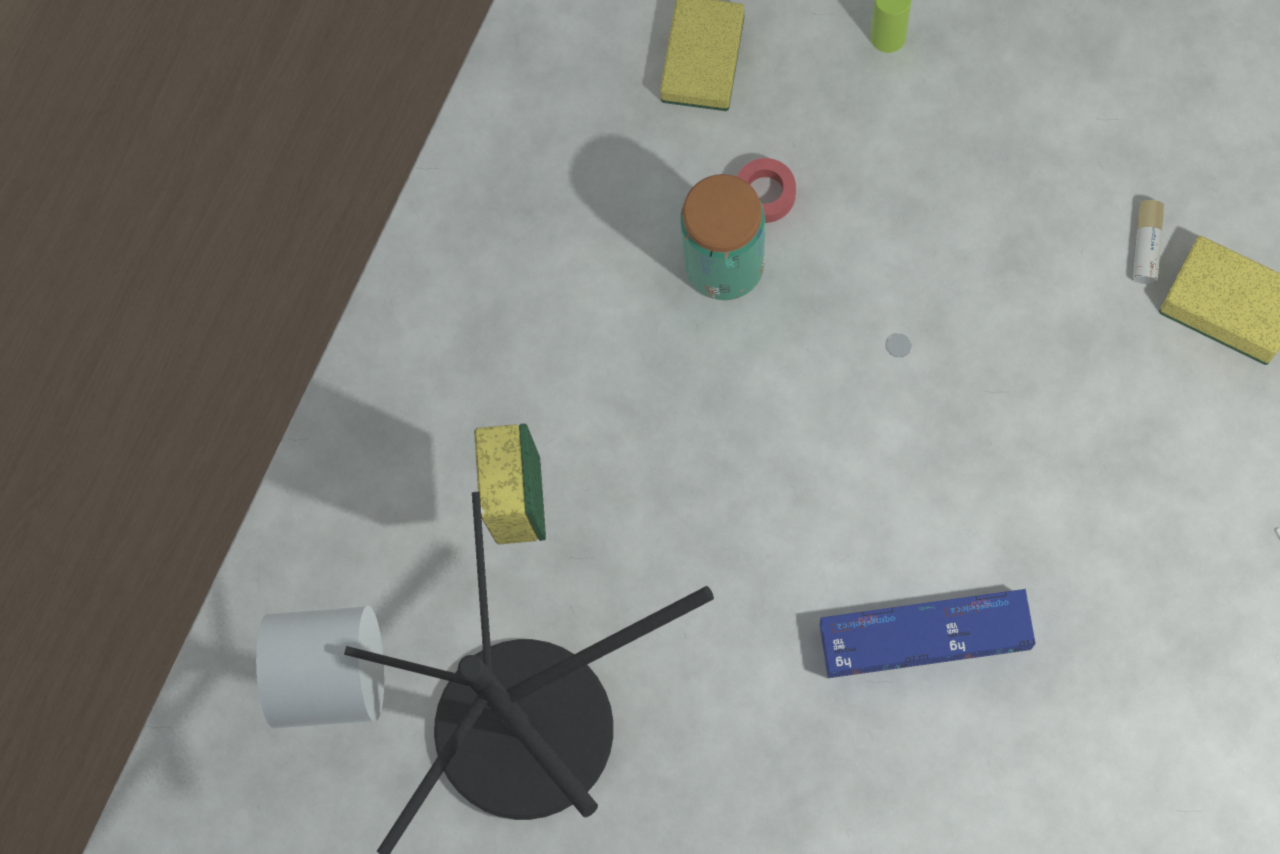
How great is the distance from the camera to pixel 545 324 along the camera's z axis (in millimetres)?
1922

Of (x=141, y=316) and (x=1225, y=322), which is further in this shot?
(x=141, y=316)

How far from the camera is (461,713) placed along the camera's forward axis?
182.5 cm

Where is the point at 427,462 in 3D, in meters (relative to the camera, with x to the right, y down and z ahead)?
(-0.183, 0.031, 1.896)

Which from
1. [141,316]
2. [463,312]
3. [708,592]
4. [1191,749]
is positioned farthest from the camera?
[141,316]

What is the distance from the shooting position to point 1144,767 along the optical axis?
5.899 feet

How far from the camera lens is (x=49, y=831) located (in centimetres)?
253.6

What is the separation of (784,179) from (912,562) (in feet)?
1.159

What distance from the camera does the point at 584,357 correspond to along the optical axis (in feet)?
6.273

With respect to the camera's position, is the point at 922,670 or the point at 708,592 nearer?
the point at 708,592

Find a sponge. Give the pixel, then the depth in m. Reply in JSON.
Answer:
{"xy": [702, 54], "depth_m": 1.950}

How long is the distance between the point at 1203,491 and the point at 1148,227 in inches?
9.14

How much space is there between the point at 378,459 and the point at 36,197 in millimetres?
1036

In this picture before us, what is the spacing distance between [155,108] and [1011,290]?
1290 millimetres

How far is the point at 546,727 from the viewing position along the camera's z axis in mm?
1819

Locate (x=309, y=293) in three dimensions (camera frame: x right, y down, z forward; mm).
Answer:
(-403, -163, 2685)

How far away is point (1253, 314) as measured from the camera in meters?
1.849

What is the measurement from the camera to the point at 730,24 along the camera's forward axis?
6.417ft
